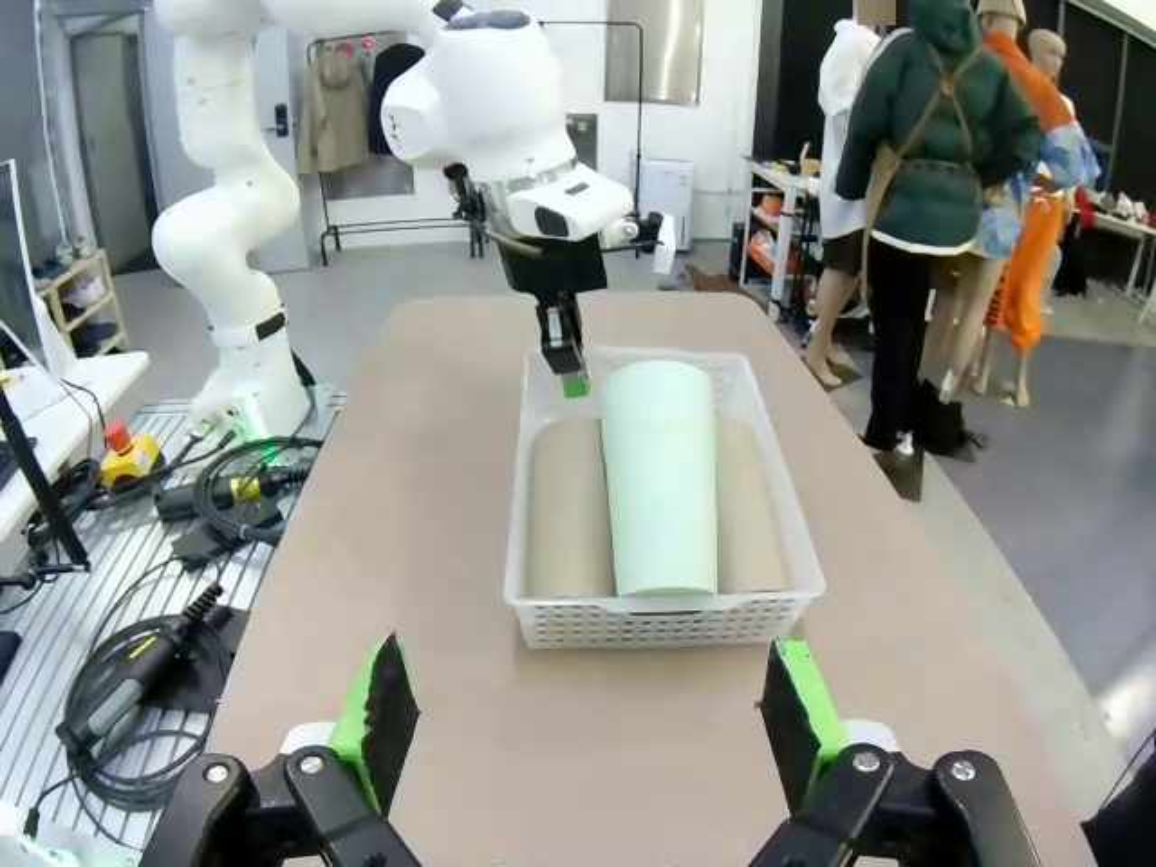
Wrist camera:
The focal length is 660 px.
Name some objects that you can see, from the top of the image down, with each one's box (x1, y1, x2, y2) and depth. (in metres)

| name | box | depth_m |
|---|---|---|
| dark green jacket | [836, 0, 1042, 247] | 1.526 |
| mannequin | [804, 0, 890, 388] | 1.696 |
| mannequin | [919, 0, 1026, 403] | 1.956 |
| mannequin | [836, 0, 1040, 455] | 1.433 |
| mannequin | [974, 31, 1075, 408] | 2.275 |
| black clothes rack | [307, 33, 486, 267] | 3.818 |
| beige coat | [298, 49, 370, 173] | 3.355 |
| orange pants | [984, 195, 1064, 352] | 2.272 |
| white plastic basket | [504, 349, 825, 648] | 0.429 |
| light green cylinder | [601, 361, 717, 596] | 0.431 |

